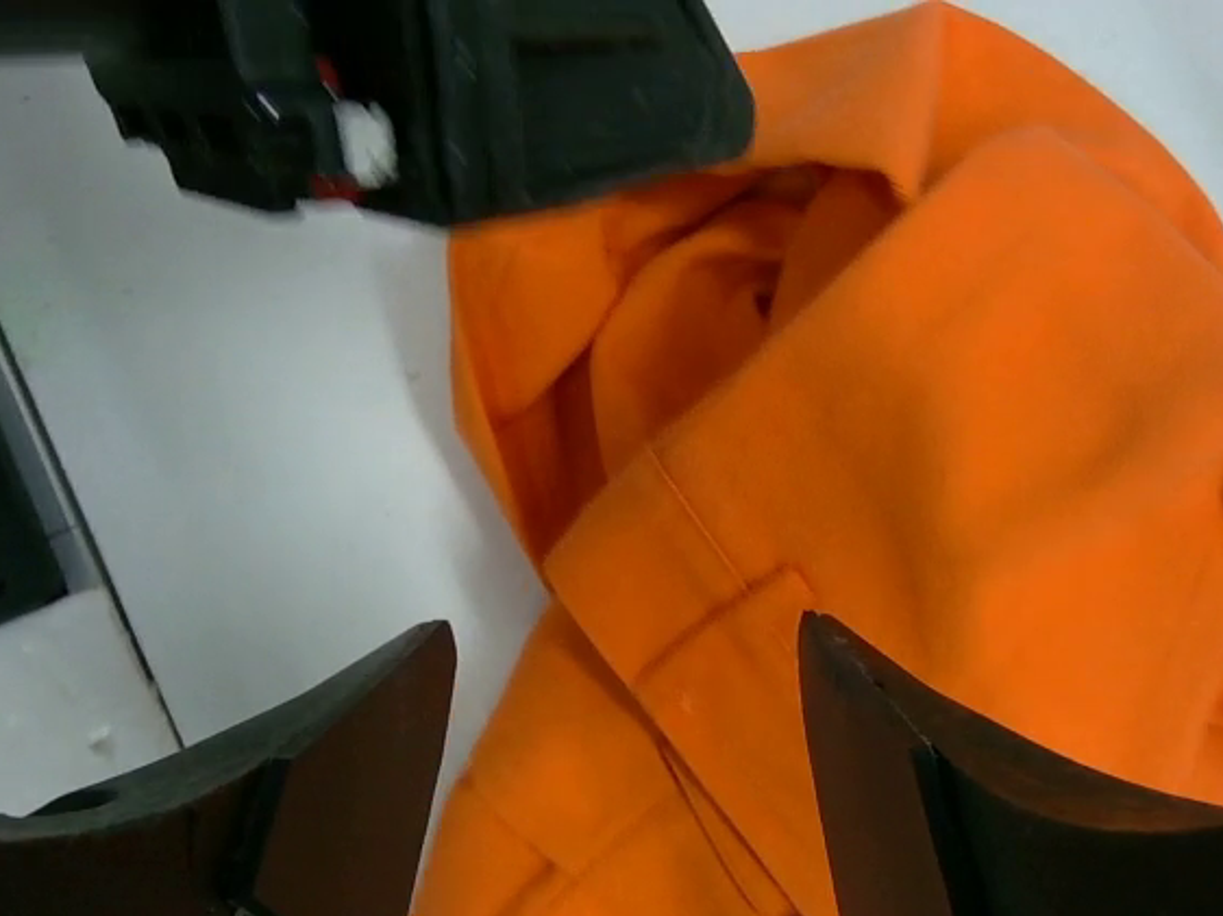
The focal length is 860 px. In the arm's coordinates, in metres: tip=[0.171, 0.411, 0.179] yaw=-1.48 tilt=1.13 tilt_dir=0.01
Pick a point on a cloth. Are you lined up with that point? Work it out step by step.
Cloth: pixel (934, 375)
Going straight down, the gripper lands at: (578, 683)
Offset right in the picture ~ 0.086 m
Offset up in the picture ~ 0.074 m
Picture right, in the arm's axes = (cos(yaw), sin(yaw)) = (cos(-1.48), sin(-1.48)) = (0.091, -0.996)
Picture up, in the arm's axes = (-sin(yaw), cos(yaw)) = (0.996, 0.091)
Move = offset right * picture right + offset up * picture up = 0.086 * (0.091, -0.996) + 0.074 * (0.996, 0.091) = (0.082, -0.079) m
New position = tip + move = (0.171, 0.411) + (0.082, -0.079) = (0.253, 0.332) m
Distance to move = sqrt(0.082**2 + (-0.079)**2) = 0.114 m
Lined up (within 0.02 m)? 0.114 >= 0.02, so no
